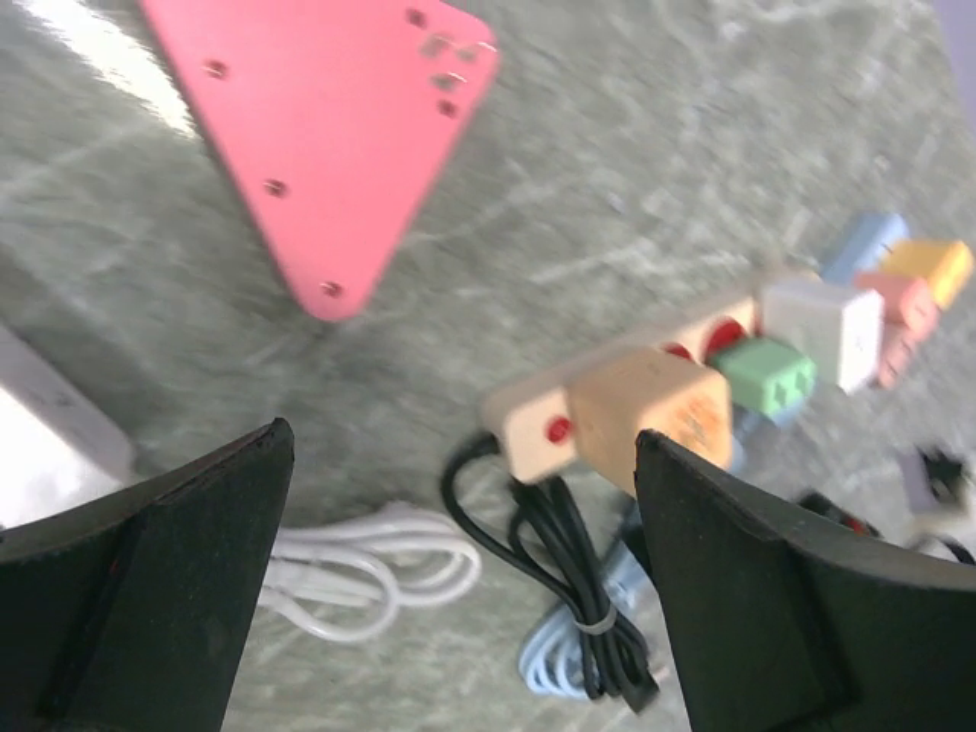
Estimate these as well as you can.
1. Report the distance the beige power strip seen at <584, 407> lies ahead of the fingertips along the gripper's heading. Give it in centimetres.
9.8 centimetres.
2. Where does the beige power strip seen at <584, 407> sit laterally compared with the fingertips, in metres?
Right 0.055 metres.
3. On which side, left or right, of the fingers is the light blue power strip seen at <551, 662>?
Right.
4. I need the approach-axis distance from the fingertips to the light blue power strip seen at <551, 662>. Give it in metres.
0.023 metres.
